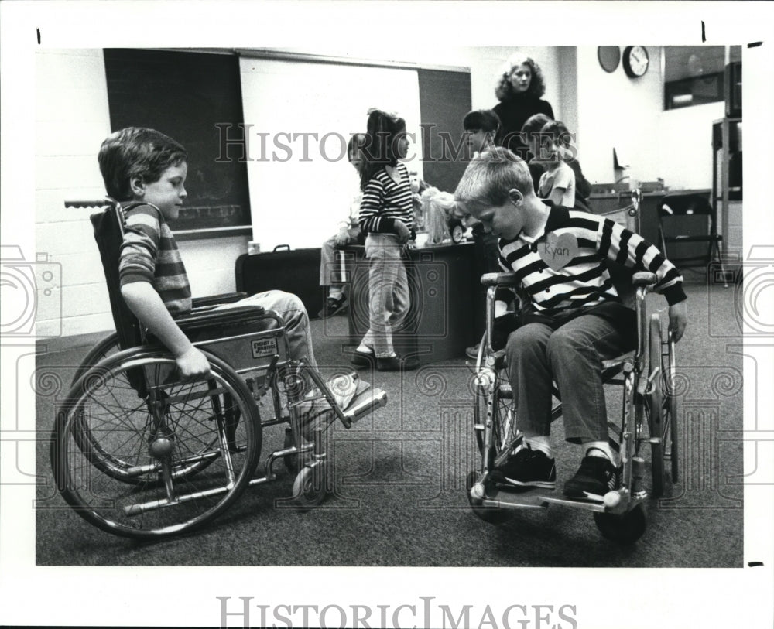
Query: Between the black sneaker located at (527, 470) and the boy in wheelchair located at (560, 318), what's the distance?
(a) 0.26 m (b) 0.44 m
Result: b
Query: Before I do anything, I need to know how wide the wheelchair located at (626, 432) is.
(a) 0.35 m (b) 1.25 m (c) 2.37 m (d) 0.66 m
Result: d
